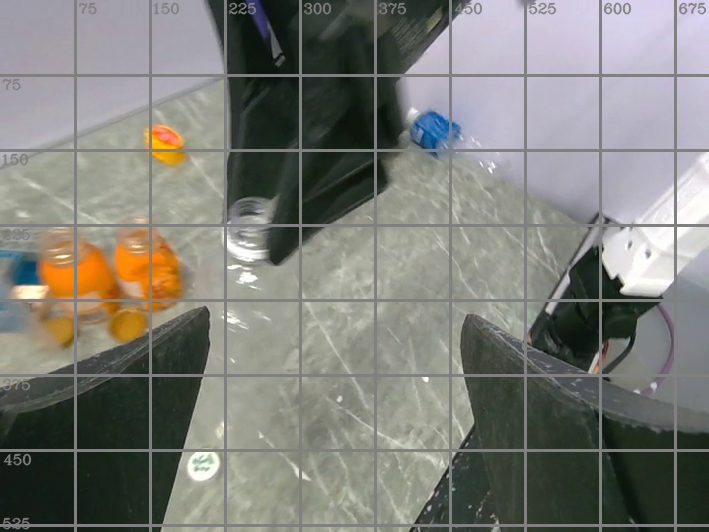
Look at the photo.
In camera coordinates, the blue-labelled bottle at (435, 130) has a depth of 76 cm.
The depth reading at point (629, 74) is 61 cm.
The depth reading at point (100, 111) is 71 cm.
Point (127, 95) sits 73 cm from the camera.
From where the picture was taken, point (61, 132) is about 67 cm away.
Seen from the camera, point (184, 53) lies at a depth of 77 cm.
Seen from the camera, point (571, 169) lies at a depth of 74 cm.
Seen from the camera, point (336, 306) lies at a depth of 56 cm.
